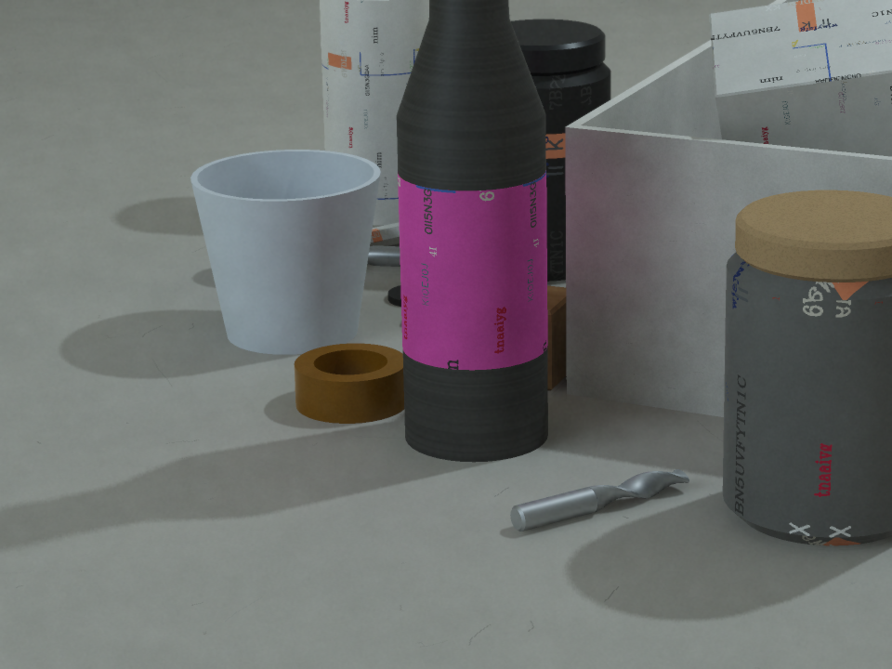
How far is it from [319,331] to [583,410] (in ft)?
0.465

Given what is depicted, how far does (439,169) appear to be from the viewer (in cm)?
101.1

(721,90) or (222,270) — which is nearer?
(721,90)

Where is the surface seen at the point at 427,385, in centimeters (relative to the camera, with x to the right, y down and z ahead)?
(-0.7, 2.1, 104.6)

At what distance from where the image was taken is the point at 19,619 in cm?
91.7

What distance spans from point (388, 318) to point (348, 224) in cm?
7.8

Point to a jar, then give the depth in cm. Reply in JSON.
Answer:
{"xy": [810, 368], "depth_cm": 93.5}

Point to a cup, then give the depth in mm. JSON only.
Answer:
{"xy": [288, 244], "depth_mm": 1149}

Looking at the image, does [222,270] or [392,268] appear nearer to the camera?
[222,270]

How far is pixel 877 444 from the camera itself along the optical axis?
37.23 inches

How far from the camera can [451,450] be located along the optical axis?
1.049 metres

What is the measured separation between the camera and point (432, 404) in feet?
3.435

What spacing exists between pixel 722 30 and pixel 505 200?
14.4 cm

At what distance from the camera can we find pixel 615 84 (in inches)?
65.01

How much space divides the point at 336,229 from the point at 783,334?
28.2cm

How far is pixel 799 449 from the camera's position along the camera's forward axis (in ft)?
3.108

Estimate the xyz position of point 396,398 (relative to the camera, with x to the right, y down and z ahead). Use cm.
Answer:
(-2.1, 2.7, 109.9)

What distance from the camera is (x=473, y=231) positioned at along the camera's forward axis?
101.6cm

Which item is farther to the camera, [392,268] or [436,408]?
[392,268]
